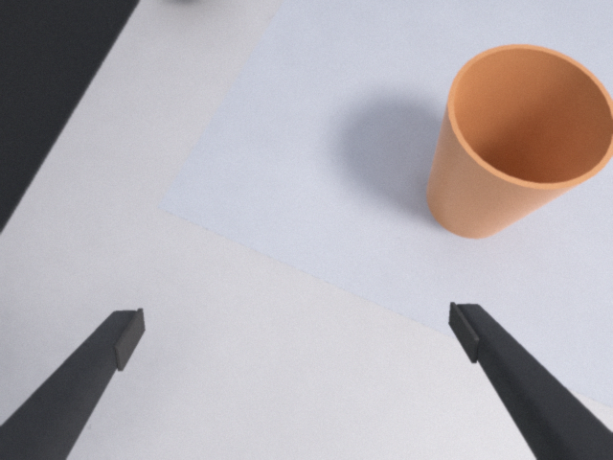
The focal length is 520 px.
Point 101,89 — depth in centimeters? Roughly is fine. 39
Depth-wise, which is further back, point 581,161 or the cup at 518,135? cup at 518,135
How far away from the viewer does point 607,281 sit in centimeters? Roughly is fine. 34
